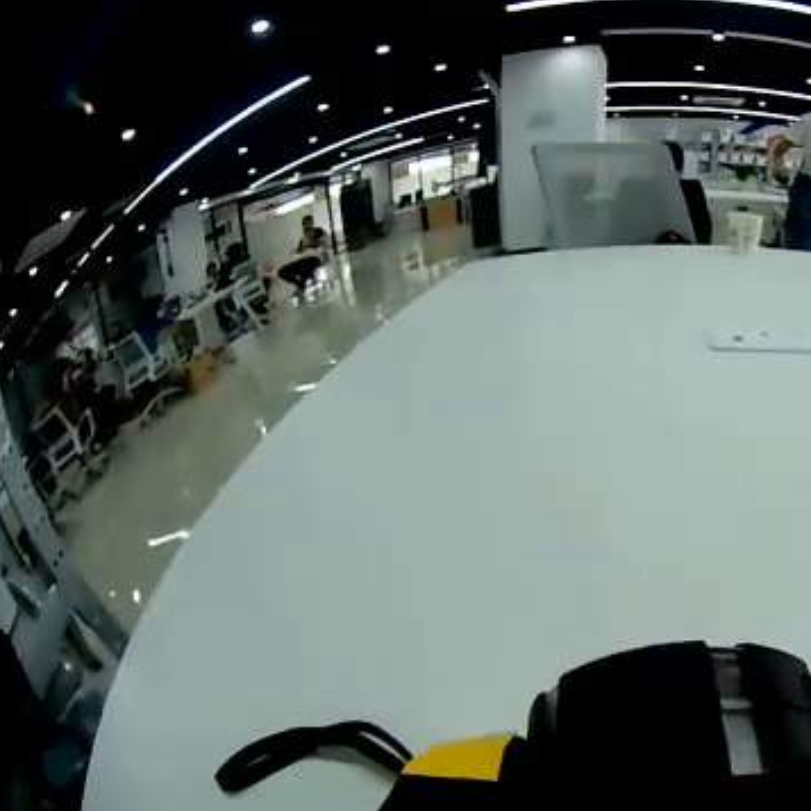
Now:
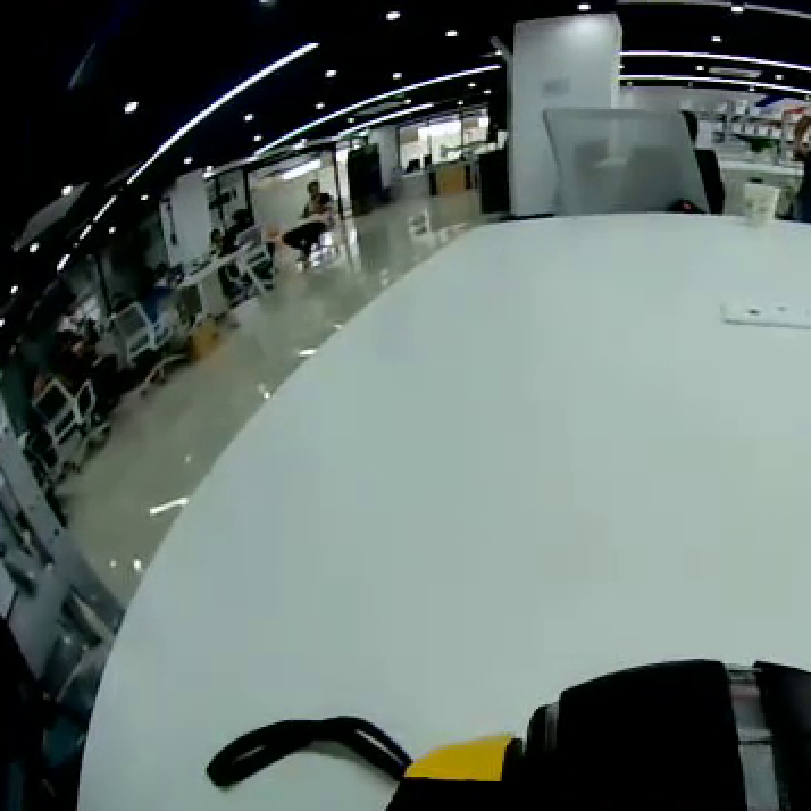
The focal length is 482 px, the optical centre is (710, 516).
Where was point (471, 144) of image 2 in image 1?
[462, 178]
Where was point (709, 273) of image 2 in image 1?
[697, 301]
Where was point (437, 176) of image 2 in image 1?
[428, 211]
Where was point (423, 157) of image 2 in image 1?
[415, 192]
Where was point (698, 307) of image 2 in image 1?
[687, 334]
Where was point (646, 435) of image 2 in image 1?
[639, 454]
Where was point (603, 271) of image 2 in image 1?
[594, 302]
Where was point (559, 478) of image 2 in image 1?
[557, 496]
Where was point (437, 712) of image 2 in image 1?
[441, 714]
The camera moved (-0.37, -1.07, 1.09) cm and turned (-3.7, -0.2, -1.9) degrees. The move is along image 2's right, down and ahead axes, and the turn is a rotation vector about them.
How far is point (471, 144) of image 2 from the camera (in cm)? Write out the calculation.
In image 1: (462, 178)
Lens distortion: too large to triangulate
Estimated depth ≈ 385.1 cm
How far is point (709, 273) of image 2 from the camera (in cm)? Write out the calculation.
In image 1: (697, 301)
Lens distortion: too large to triangulate
Estimated depth ≈ 53.3 cm
